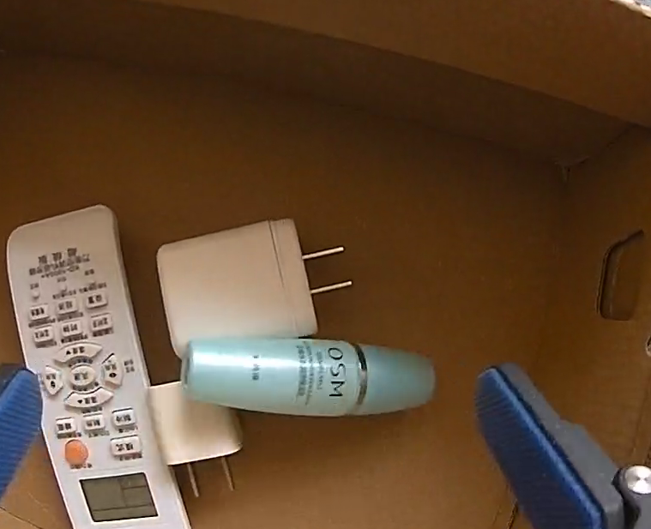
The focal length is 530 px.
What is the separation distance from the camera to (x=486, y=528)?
0.20 meters

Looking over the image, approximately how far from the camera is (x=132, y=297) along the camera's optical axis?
7.90 inches

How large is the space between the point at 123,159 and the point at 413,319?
0.14 metres

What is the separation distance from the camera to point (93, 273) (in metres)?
0.18

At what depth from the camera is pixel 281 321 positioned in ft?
0.58

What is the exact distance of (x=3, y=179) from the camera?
0.671ft

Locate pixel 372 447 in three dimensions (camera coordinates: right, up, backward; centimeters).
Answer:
(1.9, -7.1, -19.8)

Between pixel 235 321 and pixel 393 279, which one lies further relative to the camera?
pixel 393 279

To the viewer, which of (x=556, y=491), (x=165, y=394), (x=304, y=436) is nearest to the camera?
(x=556, y=491)

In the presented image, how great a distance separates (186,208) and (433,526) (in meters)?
0.17

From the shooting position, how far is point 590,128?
6.76 inches

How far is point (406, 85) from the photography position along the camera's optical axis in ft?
0.58

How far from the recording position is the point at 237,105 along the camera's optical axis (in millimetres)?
213

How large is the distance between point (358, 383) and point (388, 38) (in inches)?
4.35

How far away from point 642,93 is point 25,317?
225 millimetres

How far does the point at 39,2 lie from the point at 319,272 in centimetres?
15.5

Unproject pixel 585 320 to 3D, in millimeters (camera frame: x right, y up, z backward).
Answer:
(97, -22, -179)

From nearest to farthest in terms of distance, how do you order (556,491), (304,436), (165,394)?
(556,491) → (165,394) → (304,436)

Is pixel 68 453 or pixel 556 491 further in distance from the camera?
pixel 68 453

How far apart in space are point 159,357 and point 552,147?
0.582 feet

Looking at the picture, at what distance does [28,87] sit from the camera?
210mm

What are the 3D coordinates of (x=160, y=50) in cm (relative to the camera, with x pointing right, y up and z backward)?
(-6.4, 8.5, -19.0)
